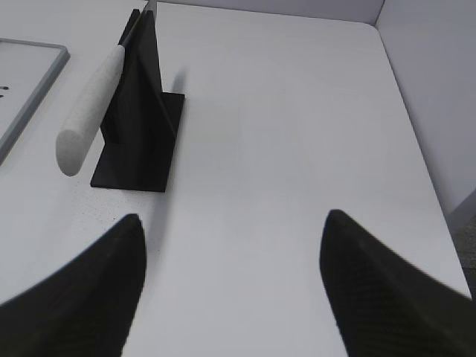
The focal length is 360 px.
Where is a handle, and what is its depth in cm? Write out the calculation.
Position in the image: (76, 135)
Endpoints: (76, 102), (103, 115)
Size in pixels = √((103 - 76)² + (115 - 102)²) = 30 px
Actual size ≈ 2.1 cm
Distance from the camera = focal length × actual size / size in pixels = 360 × 2.1 / 30 = 25.2 cm
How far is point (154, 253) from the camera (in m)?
0.353
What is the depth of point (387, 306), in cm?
7.6
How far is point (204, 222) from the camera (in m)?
0.378
